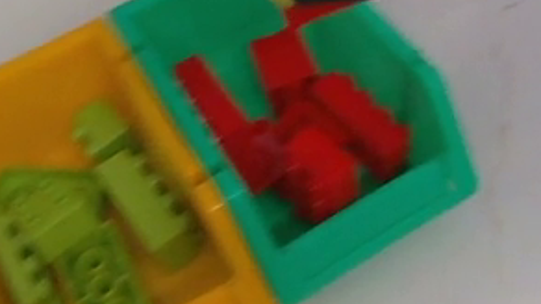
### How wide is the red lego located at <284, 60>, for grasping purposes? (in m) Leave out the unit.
0.031

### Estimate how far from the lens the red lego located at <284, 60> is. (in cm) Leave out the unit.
42.6

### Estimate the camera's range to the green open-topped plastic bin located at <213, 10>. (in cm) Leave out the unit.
42.2

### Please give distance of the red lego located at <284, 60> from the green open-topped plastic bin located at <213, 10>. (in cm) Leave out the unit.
5.0

